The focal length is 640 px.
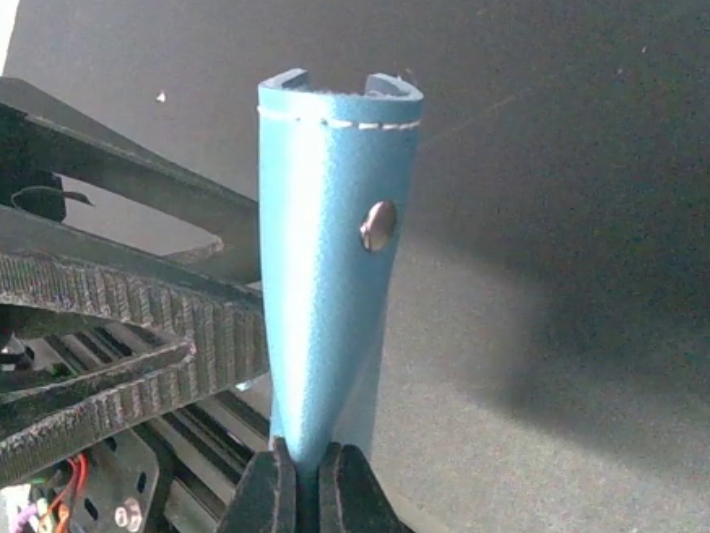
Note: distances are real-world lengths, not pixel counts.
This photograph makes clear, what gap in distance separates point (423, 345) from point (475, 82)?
3.55 inches

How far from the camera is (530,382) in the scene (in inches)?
7.73

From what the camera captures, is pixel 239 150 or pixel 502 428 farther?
pixel 239 150

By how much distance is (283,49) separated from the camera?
278 millimetres

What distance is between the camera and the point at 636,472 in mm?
176

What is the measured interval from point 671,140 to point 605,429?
0.263ft

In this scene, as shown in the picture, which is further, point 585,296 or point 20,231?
point 585,296

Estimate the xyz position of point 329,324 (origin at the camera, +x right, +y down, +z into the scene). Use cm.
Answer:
(-0.3, 0.7, 8.1)

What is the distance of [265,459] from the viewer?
0.087 metres

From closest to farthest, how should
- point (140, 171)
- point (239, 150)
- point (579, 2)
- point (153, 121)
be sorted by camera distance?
point (140, 171)
point (579, 2)
point (239, 150)
point (153, 121)

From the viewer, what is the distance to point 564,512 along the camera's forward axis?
0.187m

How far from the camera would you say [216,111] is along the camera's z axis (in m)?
0.305

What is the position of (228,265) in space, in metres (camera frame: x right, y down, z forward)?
(-0.030, 0.000, 0.149)

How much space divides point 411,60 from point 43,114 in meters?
0.140

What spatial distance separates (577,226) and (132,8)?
0.299m

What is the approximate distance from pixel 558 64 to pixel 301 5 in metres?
0.124

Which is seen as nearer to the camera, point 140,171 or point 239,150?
point 140,171

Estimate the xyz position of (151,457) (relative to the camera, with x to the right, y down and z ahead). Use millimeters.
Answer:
(-96, 91, 294)

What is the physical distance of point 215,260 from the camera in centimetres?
14.9

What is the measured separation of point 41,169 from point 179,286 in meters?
0.059

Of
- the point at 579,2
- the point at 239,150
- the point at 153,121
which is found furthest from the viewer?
the point at 153,121

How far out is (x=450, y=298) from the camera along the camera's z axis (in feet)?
0.708

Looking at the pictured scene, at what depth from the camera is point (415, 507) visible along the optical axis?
217 millimetres
